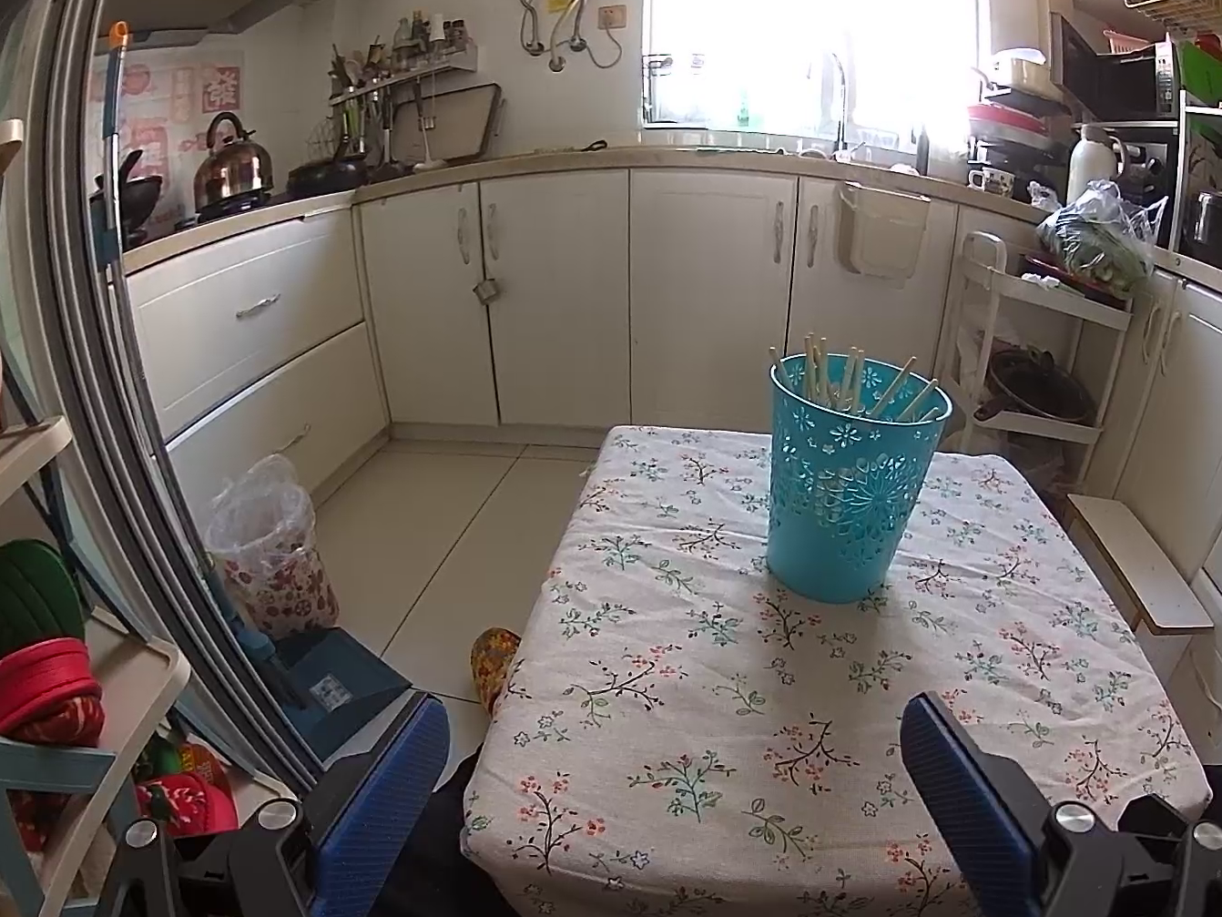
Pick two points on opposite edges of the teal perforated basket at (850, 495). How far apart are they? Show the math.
Real size: about 10.5 cm
Edge pixels: (770, 471), (917, 496)
Size in pixels = sqrt((917 - 770)^2 + (496 - 471)^2) = 149 px
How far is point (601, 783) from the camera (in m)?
0.286
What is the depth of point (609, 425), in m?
1.435
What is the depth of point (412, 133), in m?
1.304
